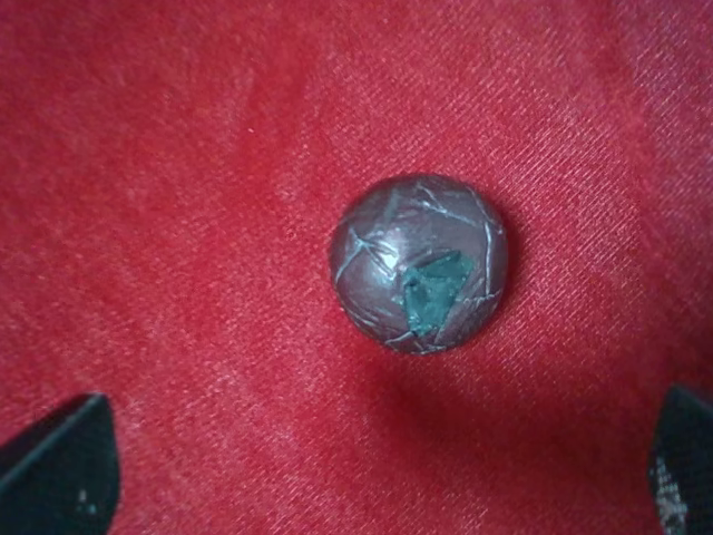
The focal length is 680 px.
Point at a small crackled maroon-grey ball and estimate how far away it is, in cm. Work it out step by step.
Pixel: (419, 250)
Endpoints: (418, 175), (418, 353)
Span in pixels = 353 - 175 = 178 px
Real span ≈ 5.2 cm
Depth = focal length · real span / span in pixels = 680 · 5.2 / 178 = 19.9 cm
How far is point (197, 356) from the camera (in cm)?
21.9
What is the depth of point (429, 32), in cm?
24.2
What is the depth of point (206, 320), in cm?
22.2
